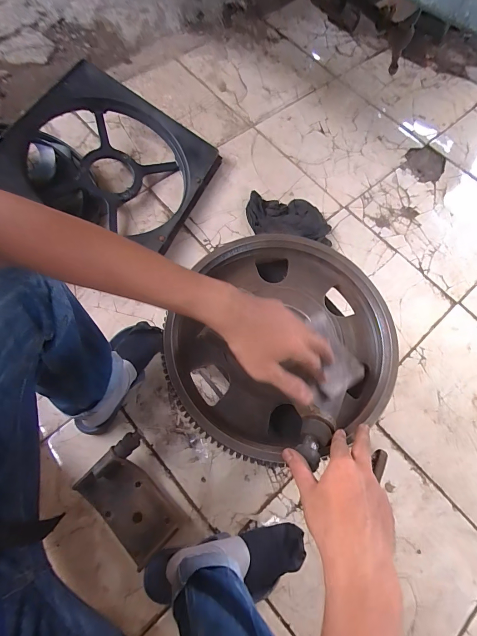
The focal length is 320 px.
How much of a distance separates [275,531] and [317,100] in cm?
123.6

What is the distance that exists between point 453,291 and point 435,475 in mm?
469

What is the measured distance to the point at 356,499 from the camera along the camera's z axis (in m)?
0.275

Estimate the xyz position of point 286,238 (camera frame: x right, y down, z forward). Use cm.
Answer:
(7.0, -11.7, 47.7)

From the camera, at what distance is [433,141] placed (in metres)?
1.060

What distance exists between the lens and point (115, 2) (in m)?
0.953

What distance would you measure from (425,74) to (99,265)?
4.751 feet

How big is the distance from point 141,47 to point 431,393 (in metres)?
1.295

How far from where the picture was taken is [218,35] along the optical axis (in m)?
1.048

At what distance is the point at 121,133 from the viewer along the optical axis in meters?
0.945

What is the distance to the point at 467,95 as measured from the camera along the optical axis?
1118 millimetres

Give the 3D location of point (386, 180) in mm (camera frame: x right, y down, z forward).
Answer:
(456, -425, 1002)

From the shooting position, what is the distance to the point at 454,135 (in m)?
1.065

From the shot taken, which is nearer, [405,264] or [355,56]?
[405,264]

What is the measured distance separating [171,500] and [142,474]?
8.0 cm

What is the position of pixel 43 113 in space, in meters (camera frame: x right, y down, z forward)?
(-0.462, -0.485, 0.770)

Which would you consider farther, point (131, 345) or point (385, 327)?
point (131, 345)

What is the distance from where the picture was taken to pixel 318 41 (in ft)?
3.782

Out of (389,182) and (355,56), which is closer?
(389,182)

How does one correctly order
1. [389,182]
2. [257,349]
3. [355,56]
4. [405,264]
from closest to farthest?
[257,349], [405,264], [389,182], [355,56]

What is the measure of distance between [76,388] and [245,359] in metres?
0.297

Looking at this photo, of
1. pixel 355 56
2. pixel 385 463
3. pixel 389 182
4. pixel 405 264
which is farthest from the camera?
pixel 355 56

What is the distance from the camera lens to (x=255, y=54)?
44.61 inches
